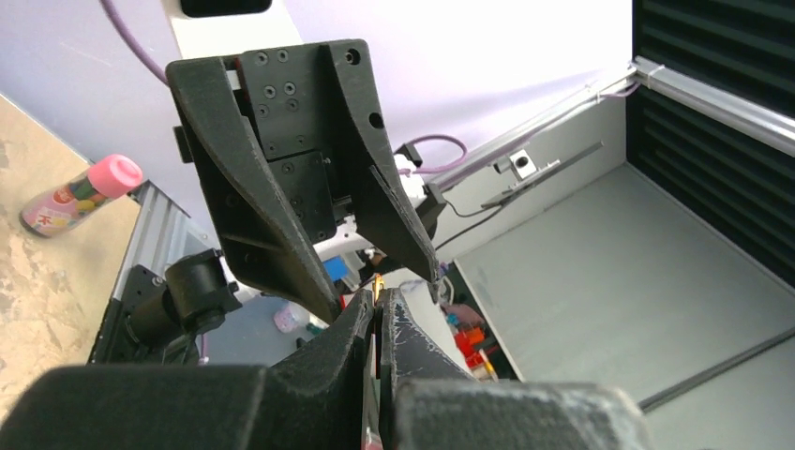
Q1. Does the small pink cylinder seen at (56, 210) stretch wider than 0.02 meters?
A1. Yes

